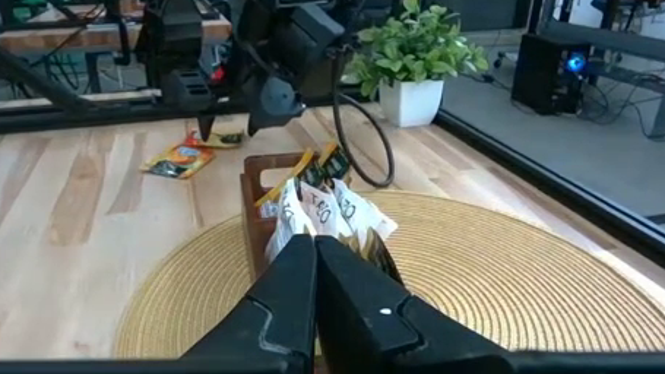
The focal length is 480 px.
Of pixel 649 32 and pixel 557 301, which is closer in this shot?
pixel 557 301

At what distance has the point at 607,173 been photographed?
2.435 metres

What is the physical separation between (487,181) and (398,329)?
0.494 m

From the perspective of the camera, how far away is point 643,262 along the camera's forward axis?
39.9 centimetres

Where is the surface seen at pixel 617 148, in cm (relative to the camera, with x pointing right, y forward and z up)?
(152.6, 273.8, 21.0)

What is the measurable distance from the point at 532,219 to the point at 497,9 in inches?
159.52

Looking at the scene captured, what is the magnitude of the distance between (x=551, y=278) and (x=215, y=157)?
0.383m

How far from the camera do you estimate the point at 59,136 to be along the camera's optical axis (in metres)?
0.635

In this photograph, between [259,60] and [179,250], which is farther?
[259,60]

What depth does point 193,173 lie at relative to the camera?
0.534 m

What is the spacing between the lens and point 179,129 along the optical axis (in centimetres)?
67.1

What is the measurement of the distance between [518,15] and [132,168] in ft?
13.682

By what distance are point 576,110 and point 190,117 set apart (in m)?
3.200

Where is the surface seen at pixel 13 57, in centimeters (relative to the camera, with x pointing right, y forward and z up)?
(-43.7, 60.0, 17.8)

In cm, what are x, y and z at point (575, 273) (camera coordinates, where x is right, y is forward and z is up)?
(18.1, 38.0, -6.6)

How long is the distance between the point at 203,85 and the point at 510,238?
344 millimetres

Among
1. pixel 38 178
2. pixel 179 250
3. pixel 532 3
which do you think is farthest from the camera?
pixel 532 3

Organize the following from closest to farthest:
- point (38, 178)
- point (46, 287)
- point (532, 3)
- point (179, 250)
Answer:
point (46, 287) < point (179, 250) < point (38, 178) < point (532, 3)

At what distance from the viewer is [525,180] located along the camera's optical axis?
0.539 meters

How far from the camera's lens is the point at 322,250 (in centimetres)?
9.6

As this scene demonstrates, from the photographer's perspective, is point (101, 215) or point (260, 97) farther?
point (260, 97)

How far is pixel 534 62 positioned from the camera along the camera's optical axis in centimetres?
332.3

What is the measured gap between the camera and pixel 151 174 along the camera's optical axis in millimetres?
527
